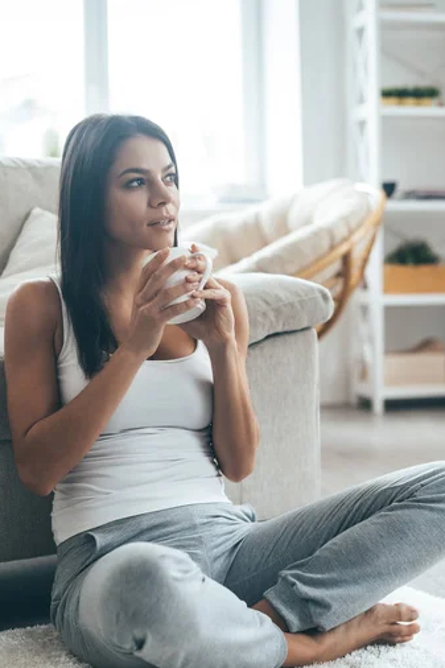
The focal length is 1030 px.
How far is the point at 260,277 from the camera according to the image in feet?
7.03

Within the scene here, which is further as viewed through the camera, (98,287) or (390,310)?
(390,310)

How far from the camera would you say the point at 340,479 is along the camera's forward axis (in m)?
2.85

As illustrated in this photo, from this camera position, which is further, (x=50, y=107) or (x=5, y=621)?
(x=50, y=107)

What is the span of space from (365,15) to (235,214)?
126 centimetres

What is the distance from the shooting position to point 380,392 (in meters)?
4.19

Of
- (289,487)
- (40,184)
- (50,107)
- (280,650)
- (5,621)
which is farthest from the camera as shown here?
(50,107)

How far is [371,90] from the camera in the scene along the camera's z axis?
415cm

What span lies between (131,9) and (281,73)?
726mm

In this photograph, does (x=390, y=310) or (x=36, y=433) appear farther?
(x=390, y=310)

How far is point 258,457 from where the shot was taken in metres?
2.03

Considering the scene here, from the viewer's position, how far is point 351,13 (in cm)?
435

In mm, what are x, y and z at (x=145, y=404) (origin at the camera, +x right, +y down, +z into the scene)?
(-110, 101, 1477)

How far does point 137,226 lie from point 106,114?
0.19 metres

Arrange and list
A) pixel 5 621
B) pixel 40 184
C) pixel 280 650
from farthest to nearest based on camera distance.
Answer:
1. pixel 40 184
2. pixel 5 621
3. pixel 280 650

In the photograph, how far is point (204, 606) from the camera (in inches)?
47.7

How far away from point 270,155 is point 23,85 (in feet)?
3.72

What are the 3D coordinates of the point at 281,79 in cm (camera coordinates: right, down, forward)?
(26, -112, 454)

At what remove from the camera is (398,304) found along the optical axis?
170 inches

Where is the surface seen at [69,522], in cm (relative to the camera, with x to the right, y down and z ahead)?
(-22, 27, 145)

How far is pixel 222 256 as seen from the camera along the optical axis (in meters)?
3.39

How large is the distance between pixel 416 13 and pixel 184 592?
356 cm

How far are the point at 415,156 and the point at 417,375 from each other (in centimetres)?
100
